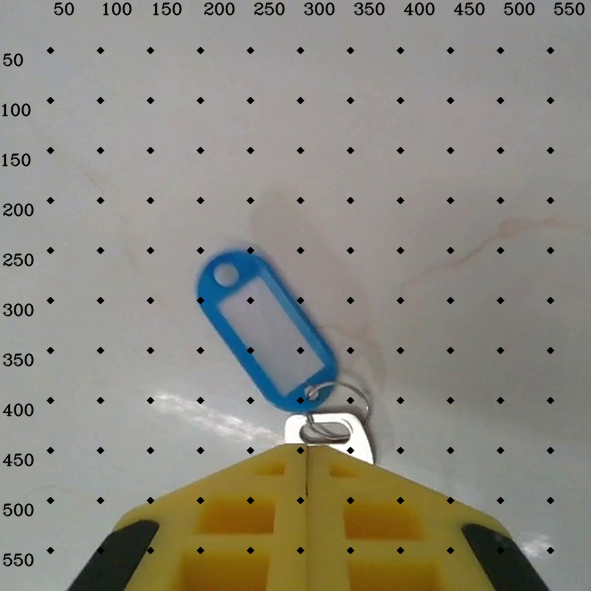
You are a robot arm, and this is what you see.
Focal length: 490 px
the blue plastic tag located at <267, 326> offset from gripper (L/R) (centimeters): left 1.2
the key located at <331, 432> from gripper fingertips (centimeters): 4.4
